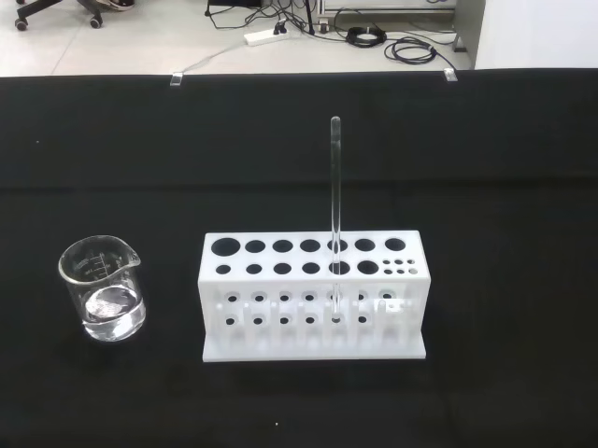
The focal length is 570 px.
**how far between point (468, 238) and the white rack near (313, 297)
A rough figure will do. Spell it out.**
Ten inches.

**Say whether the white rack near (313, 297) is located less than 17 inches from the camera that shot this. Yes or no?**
No.

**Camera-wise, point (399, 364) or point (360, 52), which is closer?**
Point (399, 364).

